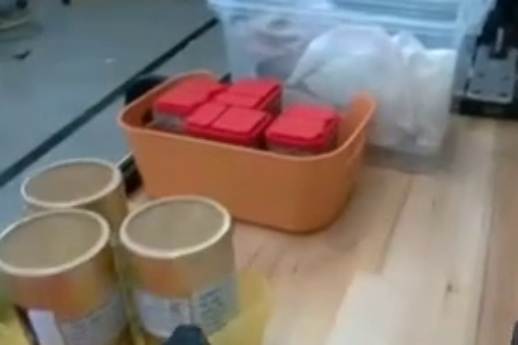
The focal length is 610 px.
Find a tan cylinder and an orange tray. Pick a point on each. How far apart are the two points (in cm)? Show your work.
Tan cylinder: pixel (55, 264), depth ≈ 31.5 cm
Orange tray: pixel (285, 191), depth ≈ 48.9 cm
Difference in the image plane ≈ 12.7 cm
Depth difference = 48.9 − 31.5 = 17.4 cm
Distance = √(difference in the image plane² + depth difference²) = √(12.7² + 17.4²) = 21.5 cm
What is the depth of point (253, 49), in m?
0.607
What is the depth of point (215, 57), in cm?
348.0
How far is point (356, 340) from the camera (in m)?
0.422
